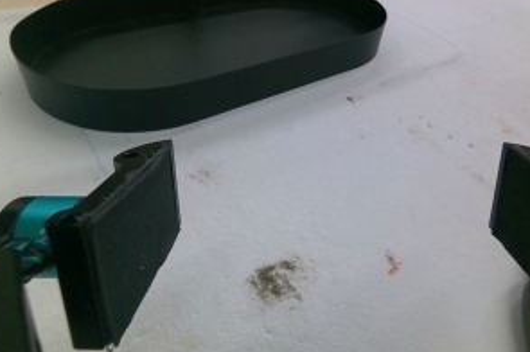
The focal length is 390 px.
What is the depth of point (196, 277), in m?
0.167
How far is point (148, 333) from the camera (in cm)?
14.8
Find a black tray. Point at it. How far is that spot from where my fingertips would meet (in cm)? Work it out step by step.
Where the fingertips would meet: at (329, 167), depth: about 11.4 cm
Black tray: at (144, 56), depth: about 29.8 cm
Ahead = object depth - fingertip depth = 29.8 - 11.4 = 18.4 cm
Right of the fingertips: about -12.6 cm
Down from the fingertips: about -7.3 cm
Straight-line distance = sqrt(ahead^2 + right^2 + down^2) = sqrt(18.4^2 + (-12.6)^2 + (-7.3)^2) = 23.5 cm
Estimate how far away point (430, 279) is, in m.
0.180
